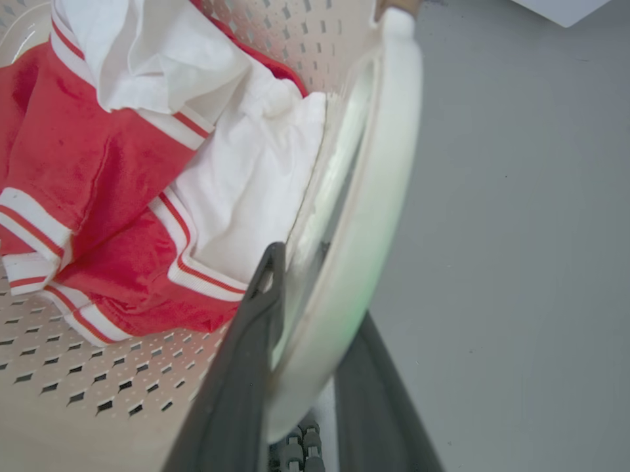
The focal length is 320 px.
(1) Depth to point (x=544, y=421), please.
Solution: The range from the camera to point (x=544, y=421) is 32.5 cm.
(2) I want to know how far point (x=484, y=402) is from point (x=558, y=161).
Solution: The 3D distance between point (x=484, y=402) and point (x=558, y=161) comes to 25.0 cm.
(3) Distance of point (x=484, y=402) from the lens?
Solution: The depth of point (x=484, y=402) is 32.3 cm.
(4) What's the distance to point (x=535, y=233) from the camera position?
Solution: The camera is separated from point (x=535, y=233) by 32.6 cm.
(5) Distance between point (x=527, y=202) and point (x=544, y=421) please
Solution: The estimated distance from point (x=544, y=421) to point (x=527, y=202) is 22.0 cm.
(6) Is point (x=527, y=202) less than 10 cm out from the lens? Return a boolean.
Solution: false
(7) What's the 3D distance point (x=535, y=233) to point (x=537, y=309)?
Solution: Between point (x=535, y=233) and point (x=537, y=309), the distance is 7.4 cm.
(8) More than 15 cm between the camera and point (x=434, y=329)? Return a boolean.
Solution: true
